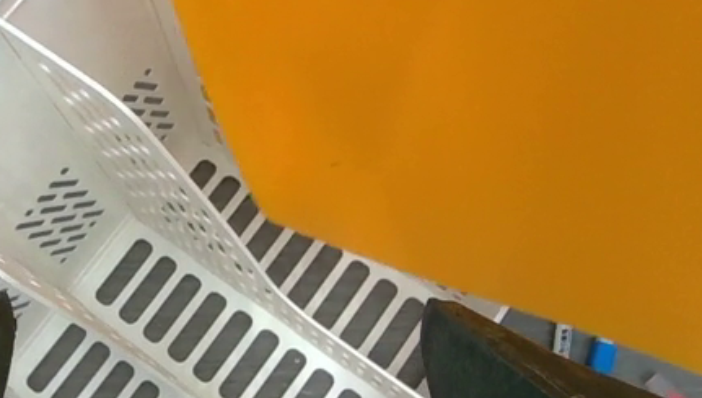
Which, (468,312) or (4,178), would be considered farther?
(4,178)

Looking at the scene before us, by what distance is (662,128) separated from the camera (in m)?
0.22

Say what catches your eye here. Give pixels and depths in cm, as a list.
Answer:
- rack [188, 318]: 50.3 cm
- folder [546, 59]: 21.5 cm

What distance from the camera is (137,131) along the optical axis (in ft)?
0.94

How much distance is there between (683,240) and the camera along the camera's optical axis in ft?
0.83

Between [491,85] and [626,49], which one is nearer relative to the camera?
[626,49]

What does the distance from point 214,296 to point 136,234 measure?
0.259ft

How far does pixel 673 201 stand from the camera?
24.0 centimetres

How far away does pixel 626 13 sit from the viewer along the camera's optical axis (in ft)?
0.63

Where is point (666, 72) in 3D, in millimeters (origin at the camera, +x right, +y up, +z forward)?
(81, 33, 202)

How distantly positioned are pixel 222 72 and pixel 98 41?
0.368ft

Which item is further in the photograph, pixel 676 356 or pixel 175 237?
pixel 175 237

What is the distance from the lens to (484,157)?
0.868 ft

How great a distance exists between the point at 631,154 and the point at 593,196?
27 mm

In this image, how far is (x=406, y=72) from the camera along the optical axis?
0.814 ft

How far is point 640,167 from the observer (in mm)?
235

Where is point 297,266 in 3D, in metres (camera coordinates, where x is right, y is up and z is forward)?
(-0.042, -0.050, 0.523)

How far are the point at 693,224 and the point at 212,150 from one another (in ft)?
1.23
